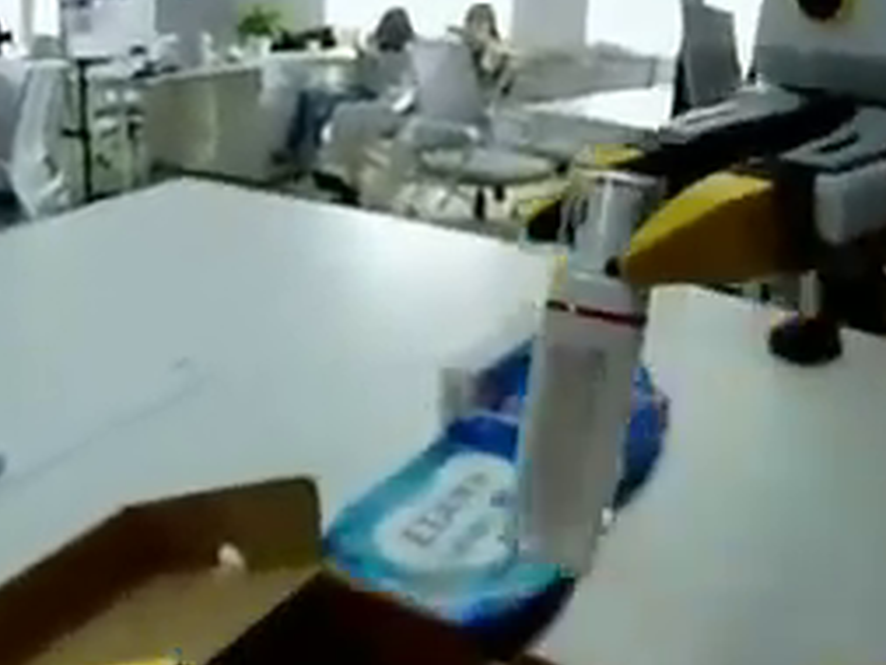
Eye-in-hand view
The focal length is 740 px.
The estimated length of the bottle at column 597, row 316 is 118 millimeters.
In reality, the bottle at column 597, row 316 is 27 millimeters wide.
By my estimate, the bottle at column 597, row 316 is 202 millimeters from the camera.
